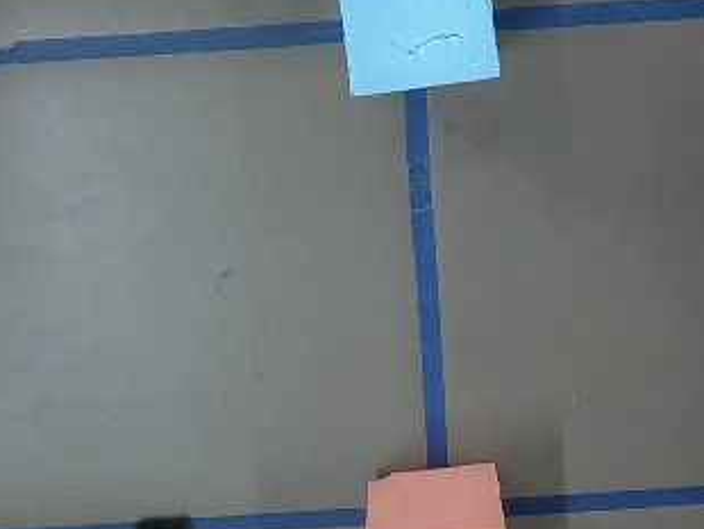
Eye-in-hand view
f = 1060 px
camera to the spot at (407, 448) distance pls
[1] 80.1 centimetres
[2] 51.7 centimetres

[2] 51.7 centimetres

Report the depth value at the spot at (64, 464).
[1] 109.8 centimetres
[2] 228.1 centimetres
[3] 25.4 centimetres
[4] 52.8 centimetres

[4] 52.8 centimetres

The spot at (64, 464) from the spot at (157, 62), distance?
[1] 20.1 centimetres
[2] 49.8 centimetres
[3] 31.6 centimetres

[1] 20.1 centimetres

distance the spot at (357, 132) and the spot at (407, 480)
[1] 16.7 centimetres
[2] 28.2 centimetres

[1] 16.7 centimetres

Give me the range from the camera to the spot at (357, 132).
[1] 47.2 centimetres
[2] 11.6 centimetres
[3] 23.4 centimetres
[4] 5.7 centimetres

[1] 47.2 centimetres

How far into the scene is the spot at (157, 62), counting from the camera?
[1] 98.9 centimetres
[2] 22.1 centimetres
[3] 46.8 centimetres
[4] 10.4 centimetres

[3] 46.8 centimetres

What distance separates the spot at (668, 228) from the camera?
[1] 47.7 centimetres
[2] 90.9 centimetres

[1] 47.7 centimetres

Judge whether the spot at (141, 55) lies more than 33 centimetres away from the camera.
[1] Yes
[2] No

[1] Yes

